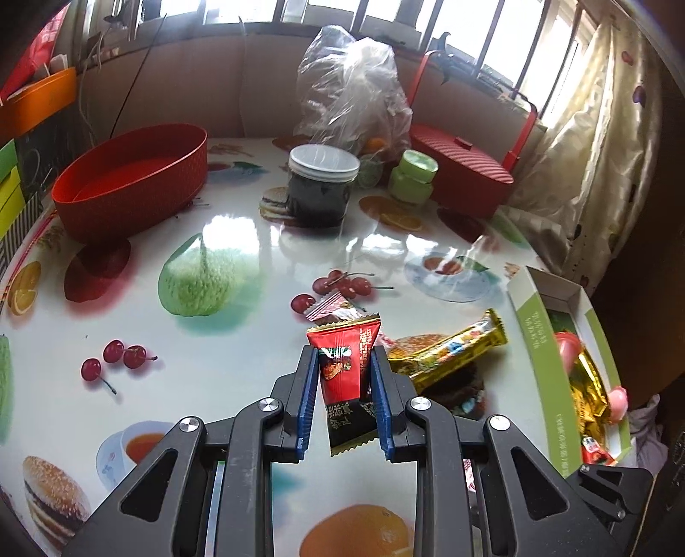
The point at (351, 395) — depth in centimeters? Approximately 10.5 cm.
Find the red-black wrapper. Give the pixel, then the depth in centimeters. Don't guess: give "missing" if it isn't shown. (344, 377), 10.9 cm
